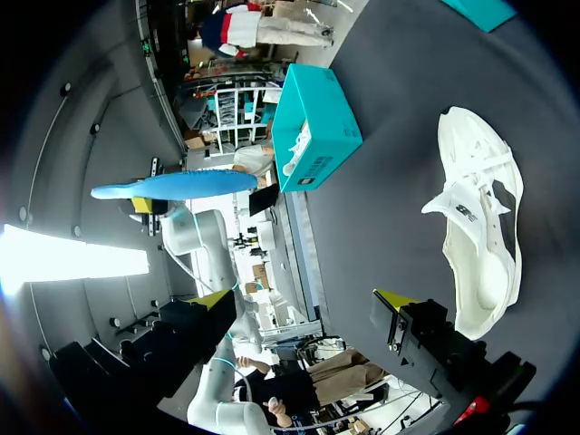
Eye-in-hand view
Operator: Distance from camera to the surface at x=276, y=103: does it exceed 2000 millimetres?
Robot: Yep.
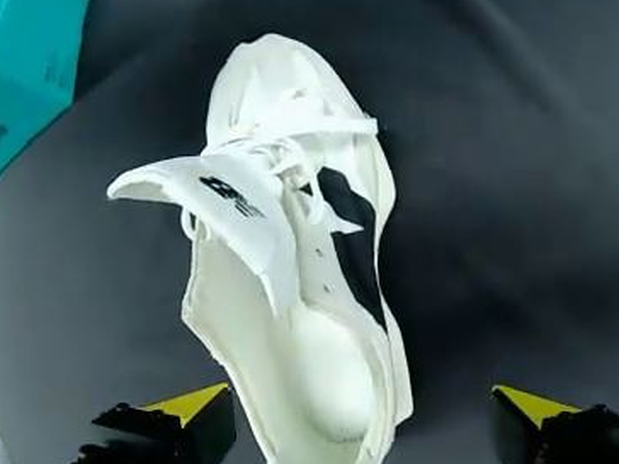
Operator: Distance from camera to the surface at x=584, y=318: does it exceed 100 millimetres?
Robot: Yep.
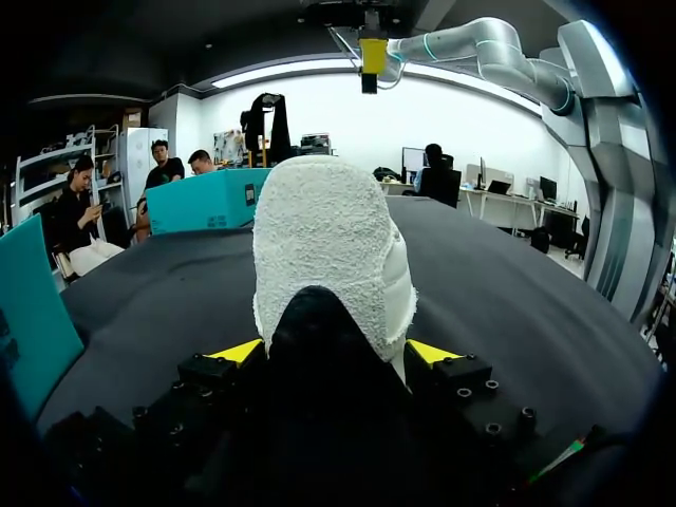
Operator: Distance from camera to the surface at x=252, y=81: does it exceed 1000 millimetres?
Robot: Yep.
